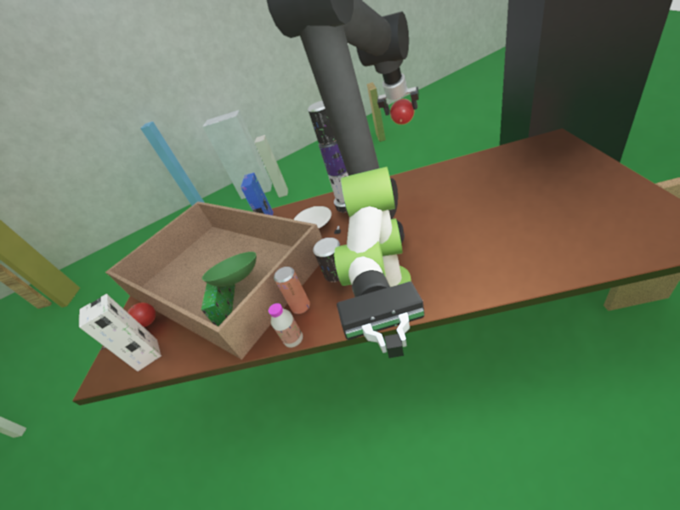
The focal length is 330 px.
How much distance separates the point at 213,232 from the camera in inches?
51.65

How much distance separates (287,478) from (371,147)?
48.97 inches

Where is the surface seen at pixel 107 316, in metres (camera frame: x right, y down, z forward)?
(-0.548, 0.145, 0.772)

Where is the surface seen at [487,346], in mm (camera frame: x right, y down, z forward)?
(646, 401, 1436)

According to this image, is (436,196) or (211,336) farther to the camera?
(436,196)

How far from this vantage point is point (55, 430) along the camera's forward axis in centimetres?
170.4

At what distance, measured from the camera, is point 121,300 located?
240.2 centimetres

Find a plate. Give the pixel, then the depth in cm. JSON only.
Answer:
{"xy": [314, 216], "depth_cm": 120.5}

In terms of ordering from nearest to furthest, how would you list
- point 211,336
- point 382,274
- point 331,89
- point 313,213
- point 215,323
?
1. point 382,274
2. point 331,89
3. point 211,336
4. point 215,323
5. point 313,213

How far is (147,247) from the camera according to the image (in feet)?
3.779

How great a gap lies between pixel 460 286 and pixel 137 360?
85.7cm

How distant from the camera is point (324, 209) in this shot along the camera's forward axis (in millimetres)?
1193

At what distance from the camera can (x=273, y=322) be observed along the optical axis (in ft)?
2.481

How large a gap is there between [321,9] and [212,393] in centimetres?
165.1

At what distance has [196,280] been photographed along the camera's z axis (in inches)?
43.44

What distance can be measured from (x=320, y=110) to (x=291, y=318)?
59.7 centimetres

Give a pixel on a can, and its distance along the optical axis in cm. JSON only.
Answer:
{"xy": [332, 159], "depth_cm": 104.1}

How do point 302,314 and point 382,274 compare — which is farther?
point 302,314

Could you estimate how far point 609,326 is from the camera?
136.3 cm
